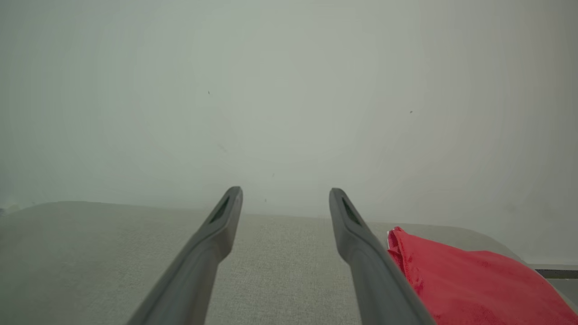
<question>Need depth of point (49, 130) from the camera.
(A) 1237 mm (B) 739 mm</question>
<answer>(B)</answer>
<question>What's farther from the viewpoint: point (107, 18) or point (77, 262)?
(A) point (77, 262) (B) point (107, 18)</question>
<answer>(B)</answer>
<question>Tell me the distance from the viewpoint to point (322, 124).
(A) 1251 mm (B) 608 mm (C) 296 mm (D) 144 mm</question>
<answer>(B)</answer>
<question>Find the distance between point (132, 37) and the camera.
(A) 601 mm (B) 81 mm (C) 308 mm (D) 158 mm</question>
<answer>(A)</answer>
<question>Is point (253, 297) or is point (519, 58) the farther one from the camera?
(A) point (519, 58) (B) point (253, 297)</question>
<answer>(A)</answer>
<question>Distance from point (107, 18) to point (49, 130)?
(A) 739 mm (B) 458 mm</question>
<answer>(B)</answer>
<question>What is the true 3D distance from point (77, 262) to point (132, 37)?
(A) 588 mm (B) 949 mm</question>
<answer>(A)</answer>
<question>Taking depth into account, what's the distance between point (253, 297) and point (322, 124)?
(A) 460 mm (B) 750 mm</question>
<answer>(A)</answer>
